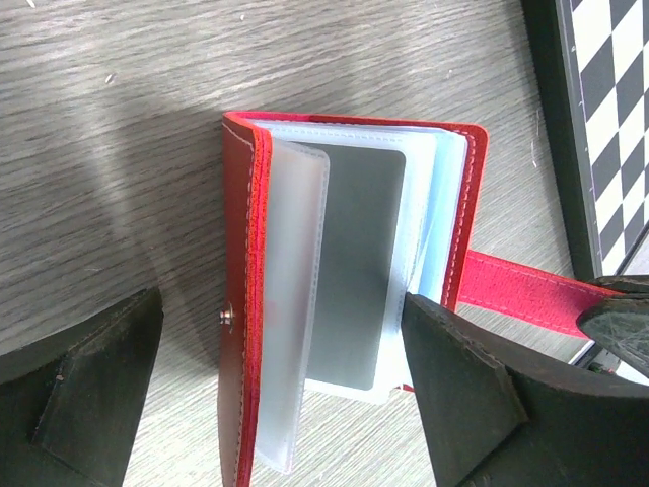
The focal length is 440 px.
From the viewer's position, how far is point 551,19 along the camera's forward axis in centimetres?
22.7

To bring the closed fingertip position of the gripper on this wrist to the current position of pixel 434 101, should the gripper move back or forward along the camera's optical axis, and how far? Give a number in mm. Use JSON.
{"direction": "forward", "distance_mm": 64}

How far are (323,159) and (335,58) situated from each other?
0.234ft

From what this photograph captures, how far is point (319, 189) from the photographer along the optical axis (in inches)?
4.57

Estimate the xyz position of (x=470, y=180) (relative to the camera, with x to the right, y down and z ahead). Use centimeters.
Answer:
(4.4, -1.9, 13.7)

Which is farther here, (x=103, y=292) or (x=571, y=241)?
(x=571, y=241)

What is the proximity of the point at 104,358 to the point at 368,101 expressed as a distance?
0.463 ft

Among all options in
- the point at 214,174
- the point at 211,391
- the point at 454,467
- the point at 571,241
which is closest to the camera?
the point at 454,467

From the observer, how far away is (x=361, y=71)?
0.587ft

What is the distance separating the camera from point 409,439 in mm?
293

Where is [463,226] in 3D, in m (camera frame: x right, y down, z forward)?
(0.044, -0.005, 0.142)

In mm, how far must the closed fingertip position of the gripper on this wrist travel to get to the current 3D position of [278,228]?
37

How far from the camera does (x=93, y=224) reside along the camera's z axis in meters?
0.128

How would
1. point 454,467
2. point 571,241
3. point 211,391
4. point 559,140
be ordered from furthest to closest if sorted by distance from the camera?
point 571,241 > point 559,140 > point 211,391 > point 454,467

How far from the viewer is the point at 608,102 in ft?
0.941

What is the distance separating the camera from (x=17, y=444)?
66 mm

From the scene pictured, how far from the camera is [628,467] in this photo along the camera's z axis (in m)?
0.058

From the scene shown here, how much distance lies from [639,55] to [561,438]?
317 mm

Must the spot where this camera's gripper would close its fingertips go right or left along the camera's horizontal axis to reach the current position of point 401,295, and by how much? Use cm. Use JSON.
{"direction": "right", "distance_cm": 4.0}

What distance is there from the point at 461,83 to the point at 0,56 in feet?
0.634

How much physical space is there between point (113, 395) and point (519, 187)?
26.6 centimetres

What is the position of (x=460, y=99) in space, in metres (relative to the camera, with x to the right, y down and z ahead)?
(0.068, -0.072, 0.225)

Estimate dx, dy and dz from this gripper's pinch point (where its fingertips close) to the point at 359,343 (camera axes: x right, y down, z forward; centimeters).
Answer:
(2.8, 1.5, 0.2)

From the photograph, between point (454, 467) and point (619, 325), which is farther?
point (619, 325)

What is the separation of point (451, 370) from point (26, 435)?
8.8 cm

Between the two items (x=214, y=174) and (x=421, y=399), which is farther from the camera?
(x=214, y=174)

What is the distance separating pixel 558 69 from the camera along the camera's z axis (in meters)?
0.247
